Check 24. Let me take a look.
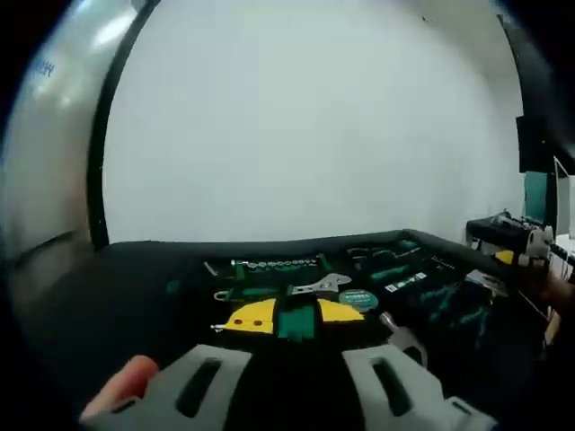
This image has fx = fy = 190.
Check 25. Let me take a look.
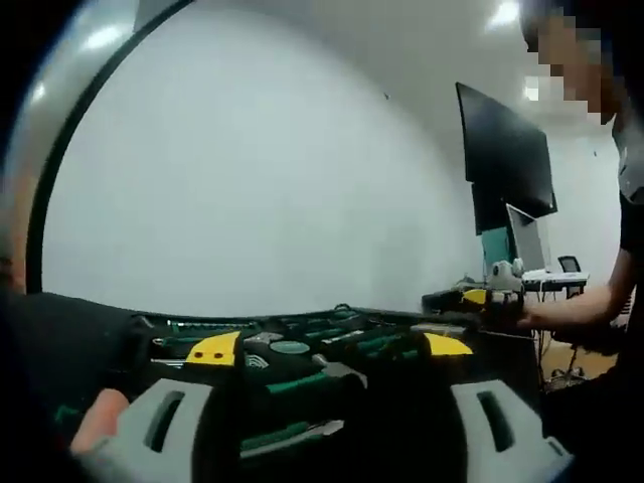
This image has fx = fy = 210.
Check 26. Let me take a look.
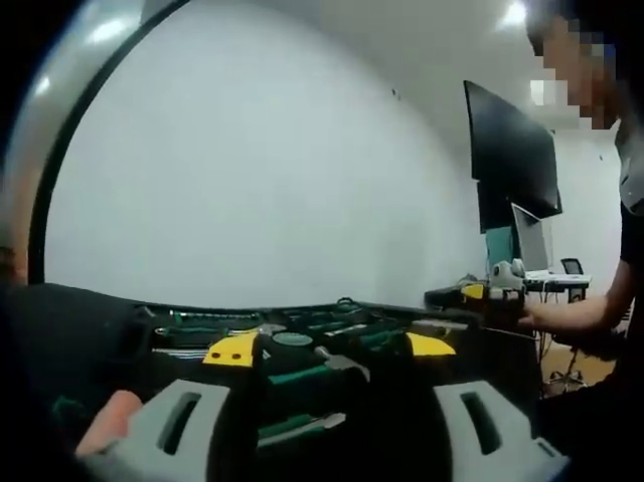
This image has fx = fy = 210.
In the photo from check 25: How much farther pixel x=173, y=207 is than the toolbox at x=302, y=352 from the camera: 24.7 centimetres.
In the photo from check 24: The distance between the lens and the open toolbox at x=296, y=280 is 28.3 centimetres.
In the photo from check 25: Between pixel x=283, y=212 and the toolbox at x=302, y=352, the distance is 56.1 centimetres.
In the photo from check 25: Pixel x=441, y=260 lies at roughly 155.8 centimetres from the camera.
